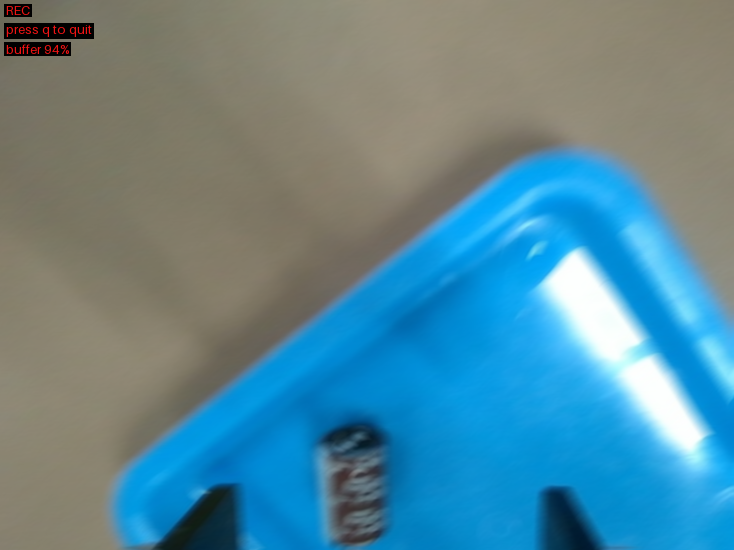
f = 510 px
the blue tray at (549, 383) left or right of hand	right
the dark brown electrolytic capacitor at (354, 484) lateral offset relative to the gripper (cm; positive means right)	-1.8
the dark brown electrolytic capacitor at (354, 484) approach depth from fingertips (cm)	4.8
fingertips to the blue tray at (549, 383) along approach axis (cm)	6.2
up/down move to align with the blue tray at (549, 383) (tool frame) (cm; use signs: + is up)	3.0
